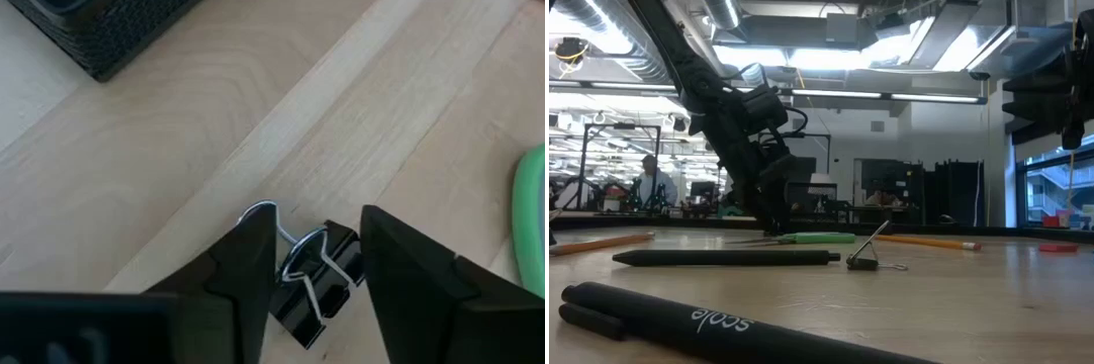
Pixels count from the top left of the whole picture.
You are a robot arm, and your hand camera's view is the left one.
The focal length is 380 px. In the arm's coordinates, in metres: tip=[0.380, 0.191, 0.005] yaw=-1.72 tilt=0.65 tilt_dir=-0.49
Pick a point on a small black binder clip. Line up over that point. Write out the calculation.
Small black binder clip: pixel (314, 293)
Going straight down, the gripper lands at: (304, 227)
Offset right in the picture: about 0.003 m
Offset up in the picture: about -0.021 m
Picture right, in the arm's axes = (cos(yaw), sin(yaw)) = (cos(-1.72), sin(-1.72)) = (-0.149, -0.989)
Picture up, in the arm's axes = (-sin(yaw), cos(yaw)) = (0.989, -0.149)
Move = offset right * picture right + offset up * picture up = 0.003 * (-0.149, -0.989) + (-0.021) * (0.989, -0.149) = (-0.021, 0.000) m
Target = tip + move = (0.380, 0.191) + (-0.021, 0.000) = (0.359, 0.191) m
Length of the move = sqrt((-0.021)^2 + 0.000^2) = 0.021 m
Lined up before moving (within 0.02 m)? 0.021 >= 0.02, so no
